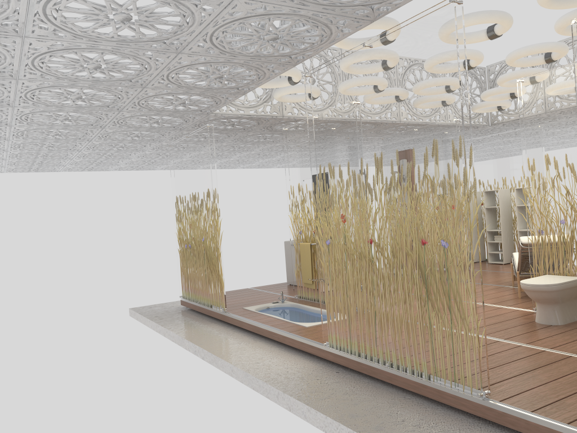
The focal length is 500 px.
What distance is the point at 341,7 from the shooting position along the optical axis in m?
3.72

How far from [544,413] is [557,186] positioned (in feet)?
9.95

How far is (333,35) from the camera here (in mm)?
4305

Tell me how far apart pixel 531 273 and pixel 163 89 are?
4.62 meters

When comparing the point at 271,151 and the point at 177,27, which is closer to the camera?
the point at 177,27

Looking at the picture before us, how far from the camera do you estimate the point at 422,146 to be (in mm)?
3508

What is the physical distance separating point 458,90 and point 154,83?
3.37 m

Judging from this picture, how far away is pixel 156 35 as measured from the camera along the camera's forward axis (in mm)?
4011

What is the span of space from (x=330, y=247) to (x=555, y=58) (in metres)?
4.16

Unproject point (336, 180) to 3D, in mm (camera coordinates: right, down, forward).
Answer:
(421, -321, 4417)

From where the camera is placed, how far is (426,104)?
3452 millimetres

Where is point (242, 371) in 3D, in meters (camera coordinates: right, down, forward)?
(-0.44, 1.48, 4.78)

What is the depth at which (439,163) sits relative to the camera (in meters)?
3.39

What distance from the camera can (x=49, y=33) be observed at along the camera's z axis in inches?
150

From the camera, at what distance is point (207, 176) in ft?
23.1

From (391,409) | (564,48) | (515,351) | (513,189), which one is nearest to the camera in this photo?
(391,409)

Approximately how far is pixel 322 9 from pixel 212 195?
3667 millimetres

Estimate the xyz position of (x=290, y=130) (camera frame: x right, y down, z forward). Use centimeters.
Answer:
(3, -128, 742)

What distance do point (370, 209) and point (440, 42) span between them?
4.47ft

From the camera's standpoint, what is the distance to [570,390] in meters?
3.27

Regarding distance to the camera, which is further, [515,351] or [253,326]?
[253,326]

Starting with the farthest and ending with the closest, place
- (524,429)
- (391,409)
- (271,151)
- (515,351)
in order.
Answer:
1. (271,151)
2. (515,351)
3. (391,409)
4. (524,429)

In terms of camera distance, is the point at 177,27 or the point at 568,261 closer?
the point at 177,27
